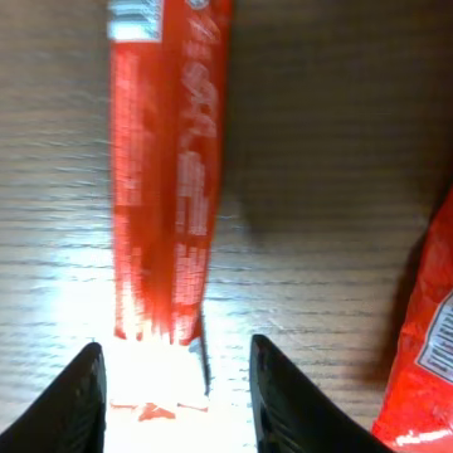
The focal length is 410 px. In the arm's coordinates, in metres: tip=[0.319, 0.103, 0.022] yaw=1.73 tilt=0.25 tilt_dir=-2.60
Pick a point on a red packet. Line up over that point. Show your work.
Red packet: pixel (169, 33)
Going straight down, the gripper lands at: (173, 335)
Offset right in the image ~ -0.001 m
Offset up in the image ~ 0.079 m
Image right, in the arm's axes = (cos(yaw), sin(yaw)) = (cos(1.73), sin(1.73)) = (-0.159, 0.987)
Image up, in the arm's axes = (-sin(yaw), cos(yaw)) = (-0.987, -0.159)
Move = offset right * image right + offset up * image up = -0.001 * (-0.159, 0.987) + 0.079 * (-0.987, -0.159) = (-0.078, -0.014) m
Target = tip + move = (0.319, 0.103) + (-0.078, -0.014) = (0.241, 0.089) m
Distance to move = sqrt((-0.078)**2 + (-0.014)**2) = 0.079 m
Lined up before moving (within 0.02 m)? 0.079 >= 0.02, so no
